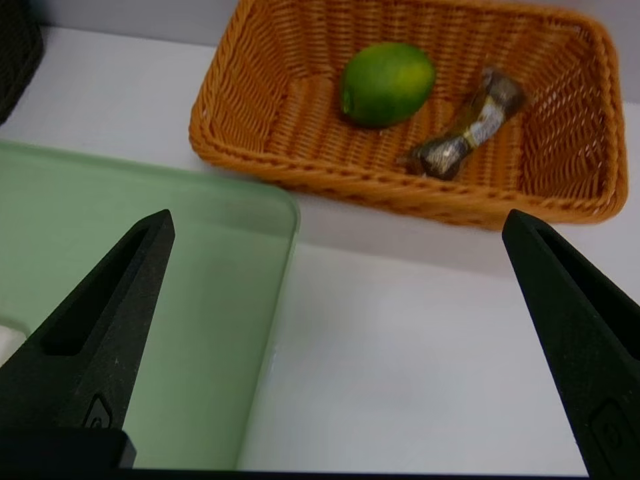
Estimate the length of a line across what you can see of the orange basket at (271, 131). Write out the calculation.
True span ~ 29.7 cm
Edge pixels: (199, 92), (623, 125)
Apparent span = sqrt((623 - 199)**2 + (125 - 92)**2) = 425 px
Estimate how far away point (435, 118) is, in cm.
39.8
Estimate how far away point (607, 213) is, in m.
0.265
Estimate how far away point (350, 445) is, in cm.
29.3
